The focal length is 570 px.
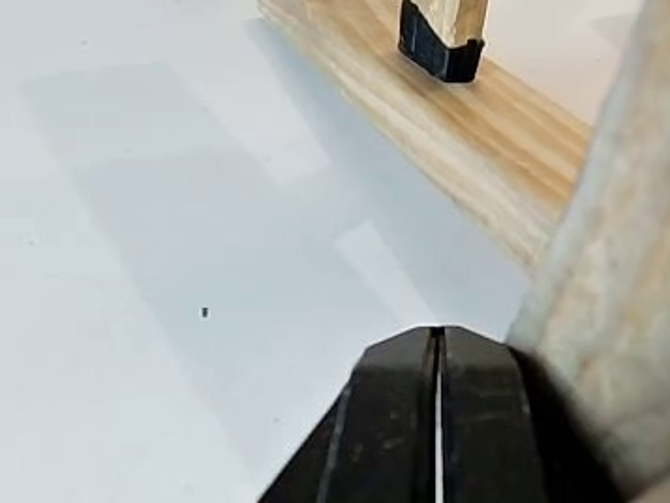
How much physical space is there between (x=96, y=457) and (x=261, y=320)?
41mm

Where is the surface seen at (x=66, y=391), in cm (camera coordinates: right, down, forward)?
(-5.2, 2.8, 12.2)

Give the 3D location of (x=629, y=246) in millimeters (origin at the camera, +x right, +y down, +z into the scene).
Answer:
(37, -1, 68)

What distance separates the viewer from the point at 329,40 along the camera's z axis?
19.7cm

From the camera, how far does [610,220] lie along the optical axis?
0.070 meters

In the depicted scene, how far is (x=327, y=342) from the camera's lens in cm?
12.6

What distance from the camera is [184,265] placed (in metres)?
0.146

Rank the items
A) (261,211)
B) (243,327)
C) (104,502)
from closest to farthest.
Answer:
(104,502) < (243,327) < (261,211)

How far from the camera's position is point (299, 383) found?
0.391ft

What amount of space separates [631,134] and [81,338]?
11.5 centimetres

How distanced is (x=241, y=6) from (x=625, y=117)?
0.219 metres

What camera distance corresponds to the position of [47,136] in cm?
18.7

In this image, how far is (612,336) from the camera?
68mm

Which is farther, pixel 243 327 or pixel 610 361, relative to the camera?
pixel 243 327

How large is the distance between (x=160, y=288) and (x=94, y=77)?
10.4 cm

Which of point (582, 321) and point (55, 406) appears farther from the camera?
point (55, 406)

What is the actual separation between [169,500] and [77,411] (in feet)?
0.092

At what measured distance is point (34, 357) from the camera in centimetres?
12.8

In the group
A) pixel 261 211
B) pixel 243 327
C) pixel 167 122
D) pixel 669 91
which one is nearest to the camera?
pixel 669 91

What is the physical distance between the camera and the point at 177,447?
0.363ft

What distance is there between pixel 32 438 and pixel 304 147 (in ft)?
0.346

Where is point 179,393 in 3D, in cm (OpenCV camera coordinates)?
(-3.1, 2.9, 12.0)

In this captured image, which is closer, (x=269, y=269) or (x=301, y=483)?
(x=301, y=483)
